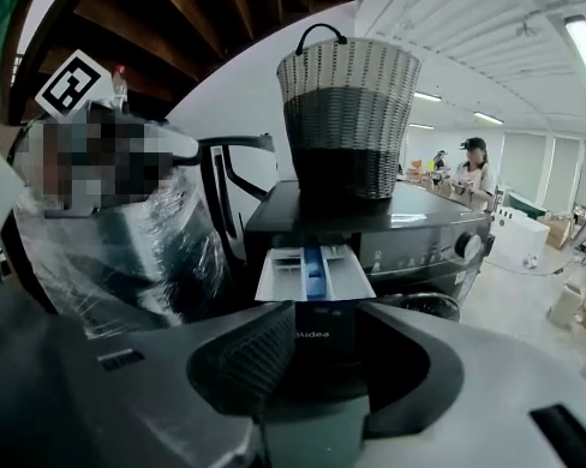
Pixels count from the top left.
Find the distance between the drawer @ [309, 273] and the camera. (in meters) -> 0.306 m
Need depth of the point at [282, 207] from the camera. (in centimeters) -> 43.6 cm
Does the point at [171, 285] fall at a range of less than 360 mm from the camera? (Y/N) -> N
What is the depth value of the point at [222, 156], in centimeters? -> 103.3 cm
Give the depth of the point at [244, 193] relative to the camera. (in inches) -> 45.3 in
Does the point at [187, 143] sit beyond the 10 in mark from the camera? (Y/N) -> N
